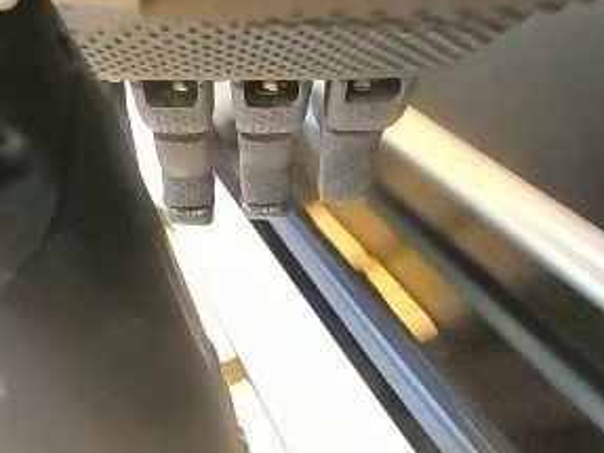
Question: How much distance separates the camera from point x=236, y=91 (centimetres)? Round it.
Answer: 14 cm

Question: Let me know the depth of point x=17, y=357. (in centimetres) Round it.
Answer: 6 cm

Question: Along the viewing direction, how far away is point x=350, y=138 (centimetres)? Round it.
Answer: 15 cm

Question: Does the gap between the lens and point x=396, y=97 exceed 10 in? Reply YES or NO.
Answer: NO

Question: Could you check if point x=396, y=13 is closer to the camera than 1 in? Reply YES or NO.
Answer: NO

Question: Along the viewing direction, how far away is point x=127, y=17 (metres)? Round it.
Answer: 0.07 m

